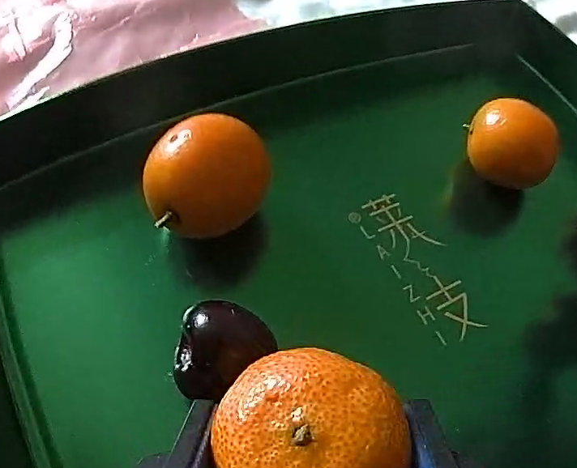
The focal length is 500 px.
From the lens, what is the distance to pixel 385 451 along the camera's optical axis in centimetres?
9.0

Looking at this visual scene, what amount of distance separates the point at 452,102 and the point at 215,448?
192mm

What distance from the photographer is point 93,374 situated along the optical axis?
14.0cm

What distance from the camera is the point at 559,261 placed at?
178mm

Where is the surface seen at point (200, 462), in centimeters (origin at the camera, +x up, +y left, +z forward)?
(-4.5, 1.8, 9.0)

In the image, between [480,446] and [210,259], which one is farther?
[210,259]

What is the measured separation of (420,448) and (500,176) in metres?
0.12

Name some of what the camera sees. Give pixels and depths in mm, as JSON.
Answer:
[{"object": "dimpled orange mandarin", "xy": [310, 444], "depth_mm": 87}]

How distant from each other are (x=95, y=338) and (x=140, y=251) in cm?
3.4

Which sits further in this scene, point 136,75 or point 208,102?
point 208,102

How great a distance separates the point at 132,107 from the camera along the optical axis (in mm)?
187

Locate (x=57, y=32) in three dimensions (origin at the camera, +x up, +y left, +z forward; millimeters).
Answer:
(100, 112, 210)

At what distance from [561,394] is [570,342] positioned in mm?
21

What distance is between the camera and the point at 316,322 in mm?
156

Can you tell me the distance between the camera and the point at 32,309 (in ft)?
0.49

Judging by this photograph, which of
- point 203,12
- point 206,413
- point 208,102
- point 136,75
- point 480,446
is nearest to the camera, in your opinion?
point 206,413

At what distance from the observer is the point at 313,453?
3.40 inches

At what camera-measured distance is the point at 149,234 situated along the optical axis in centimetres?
16.9
